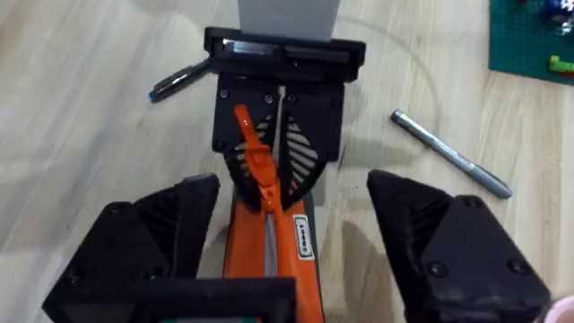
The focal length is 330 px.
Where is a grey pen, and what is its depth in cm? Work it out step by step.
Location: (450, 153)
Opposite edges: (391, 114), (511, 196)
Apparent span = √((511 − 391)² + (196 − 114)²) = 145 px
Physical span ≈ 14.2 cm
Depth = focal length × physical span ÷ apparent span = 330 × 14.2 ÷ 145 = 32.3 cm
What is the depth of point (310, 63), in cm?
20.5
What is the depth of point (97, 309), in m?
0.10
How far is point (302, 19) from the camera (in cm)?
18.6
